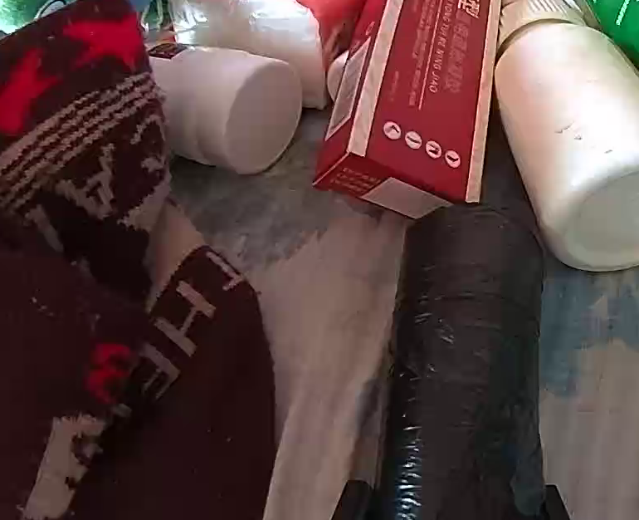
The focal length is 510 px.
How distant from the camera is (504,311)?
11.2cm

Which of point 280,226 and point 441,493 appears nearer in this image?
point 441,493

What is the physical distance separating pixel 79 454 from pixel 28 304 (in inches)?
1.50

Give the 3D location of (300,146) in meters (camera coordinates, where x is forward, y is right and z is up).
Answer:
(0.197, -0.009, 0.044)

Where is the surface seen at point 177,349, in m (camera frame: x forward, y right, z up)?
(0.135, -0.040, -0.023)

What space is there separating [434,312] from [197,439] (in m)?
0.071

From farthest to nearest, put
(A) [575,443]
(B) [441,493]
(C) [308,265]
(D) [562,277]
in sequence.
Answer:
1. (C) [308,265]
2. (D) [562,277]
3. (A) [575,443]
4. (B) [441,493]

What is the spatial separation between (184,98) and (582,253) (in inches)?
5.87

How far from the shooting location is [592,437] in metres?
0.111

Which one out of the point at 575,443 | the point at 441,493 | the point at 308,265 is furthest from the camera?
the point at 308,265

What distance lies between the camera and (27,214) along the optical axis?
0.114m

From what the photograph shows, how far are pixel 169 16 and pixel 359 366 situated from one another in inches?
7.08

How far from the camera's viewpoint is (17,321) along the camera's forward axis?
10.1cm

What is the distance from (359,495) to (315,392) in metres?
0.038

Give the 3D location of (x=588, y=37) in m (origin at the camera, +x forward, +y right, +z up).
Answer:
(0.139, 0.080, 0.077)

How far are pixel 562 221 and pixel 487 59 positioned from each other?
2.75 inches

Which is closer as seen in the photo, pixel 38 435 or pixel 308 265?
pixel 38 435

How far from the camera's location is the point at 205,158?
0.631 feet

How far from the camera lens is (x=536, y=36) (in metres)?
0.148

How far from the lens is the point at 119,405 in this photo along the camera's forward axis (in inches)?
4.89

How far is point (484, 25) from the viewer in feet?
0.540

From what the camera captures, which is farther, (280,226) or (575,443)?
(280,226)

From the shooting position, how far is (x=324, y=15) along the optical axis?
0.179 metres
